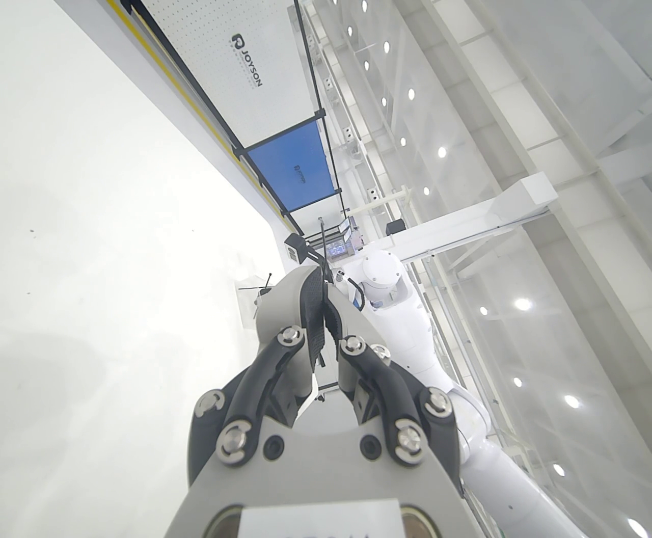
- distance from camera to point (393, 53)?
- 4.12 m
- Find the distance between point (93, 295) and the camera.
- 0.20 m
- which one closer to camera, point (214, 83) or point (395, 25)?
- point (214, 83)
